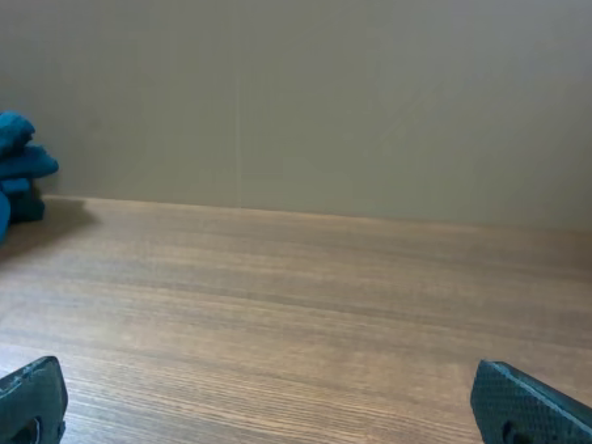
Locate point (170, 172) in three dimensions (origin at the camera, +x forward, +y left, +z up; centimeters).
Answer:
(65.1, 19.4, 7.7)

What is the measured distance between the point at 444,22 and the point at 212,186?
37.9cm

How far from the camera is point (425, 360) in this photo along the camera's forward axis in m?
0.360

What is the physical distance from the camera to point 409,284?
1.525 ft

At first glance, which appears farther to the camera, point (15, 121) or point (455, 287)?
point (15, 121)

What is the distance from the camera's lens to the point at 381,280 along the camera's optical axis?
1.543 feet

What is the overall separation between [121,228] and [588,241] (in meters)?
0.622

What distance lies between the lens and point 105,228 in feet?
1.954

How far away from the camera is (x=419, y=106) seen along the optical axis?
544mm

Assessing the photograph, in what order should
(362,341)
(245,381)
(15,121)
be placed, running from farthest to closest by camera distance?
(15,121) → (362,341) → (245,381)

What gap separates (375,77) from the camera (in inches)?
21.20

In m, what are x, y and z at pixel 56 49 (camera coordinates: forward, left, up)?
(0.597, 0.346, 0.250)

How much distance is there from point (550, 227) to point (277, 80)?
0.415m

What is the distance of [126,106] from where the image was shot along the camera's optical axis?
61.7 centimetres

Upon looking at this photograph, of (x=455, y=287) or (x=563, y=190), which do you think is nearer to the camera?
(x=455, y=287)

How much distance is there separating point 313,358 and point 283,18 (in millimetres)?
405

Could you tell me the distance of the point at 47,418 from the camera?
0.084 metres

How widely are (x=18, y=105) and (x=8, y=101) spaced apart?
0.018m

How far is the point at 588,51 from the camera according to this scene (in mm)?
483

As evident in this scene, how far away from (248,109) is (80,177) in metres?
0.318

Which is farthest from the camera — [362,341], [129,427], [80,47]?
[80,47]

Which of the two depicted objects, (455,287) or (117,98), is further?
(117,98)

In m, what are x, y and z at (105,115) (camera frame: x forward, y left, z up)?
(0.630, 0.288, 0.161)
